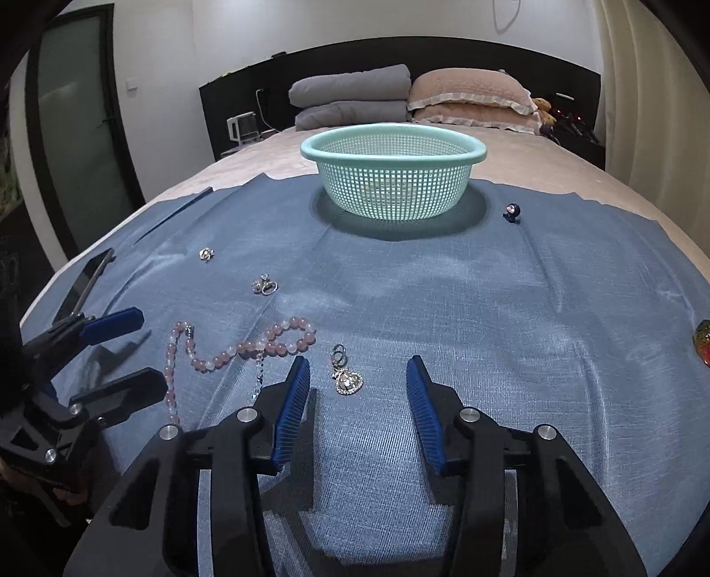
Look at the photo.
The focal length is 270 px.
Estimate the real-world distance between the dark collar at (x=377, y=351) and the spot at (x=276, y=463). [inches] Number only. can't see any dark collar
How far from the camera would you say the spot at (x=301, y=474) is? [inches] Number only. 4.0
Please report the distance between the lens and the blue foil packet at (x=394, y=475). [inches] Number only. no blue foil packet in this image
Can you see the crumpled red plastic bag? no
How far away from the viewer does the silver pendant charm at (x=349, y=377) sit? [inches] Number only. 5.4
